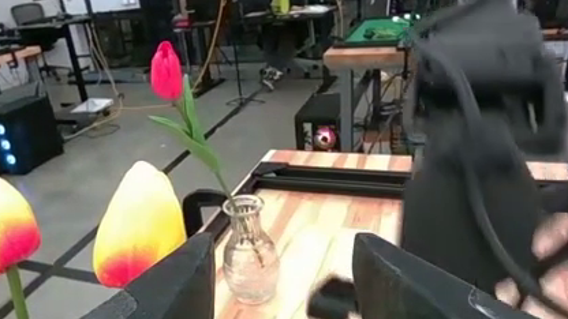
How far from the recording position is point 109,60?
17.631 ft

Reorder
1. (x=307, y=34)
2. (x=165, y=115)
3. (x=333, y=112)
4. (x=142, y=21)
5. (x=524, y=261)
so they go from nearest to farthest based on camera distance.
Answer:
(x=524, y=261)
(x=333, y=112)
(x=165, y=115)
(x=307, y=34)
(x=142, y=21)

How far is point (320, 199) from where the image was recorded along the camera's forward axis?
80.0 cm

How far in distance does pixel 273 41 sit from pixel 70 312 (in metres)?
3.617

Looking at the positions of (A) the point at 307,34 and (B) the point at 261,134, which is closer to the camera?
(B) the point at 261,134

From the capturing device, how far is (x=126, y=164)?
3256mm

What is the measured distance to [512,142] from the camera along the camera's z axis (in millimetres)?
219

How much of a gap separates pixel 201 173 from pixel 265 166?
2204 mm

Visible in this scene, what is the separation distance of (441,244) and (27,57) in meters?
3.863

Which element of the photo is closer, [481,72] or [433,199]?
[433,199]

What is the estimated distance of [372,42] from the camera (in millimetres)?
2146

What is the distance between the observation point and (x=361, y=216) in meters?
0.742

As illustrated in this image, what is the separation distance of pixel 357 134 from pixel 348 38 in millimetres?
515

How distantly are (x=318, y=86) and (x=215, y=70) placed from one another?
49.63 inches

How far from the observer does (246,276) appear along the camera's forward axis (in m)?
0.540

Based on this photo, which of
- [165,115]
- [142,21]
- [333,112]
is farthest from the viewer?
[142,21]

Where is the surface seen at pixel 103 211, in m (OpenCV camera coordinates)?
(-1.100, 0.318, 2.577)

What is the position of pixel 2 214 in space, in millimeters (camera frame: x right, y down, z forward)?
(-108, 21, 159)

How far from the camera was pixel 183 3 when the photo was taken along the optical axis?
15.205ft

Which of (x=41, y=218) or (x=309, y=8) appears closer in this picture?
(x=41, y=218)

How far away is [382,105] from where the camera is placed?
3.123 m

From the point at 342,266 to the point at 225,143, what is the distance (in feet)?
9.455

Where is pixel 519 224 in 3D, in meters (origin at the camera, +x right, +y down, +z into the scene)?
(0.107, 0.030, 0.211)
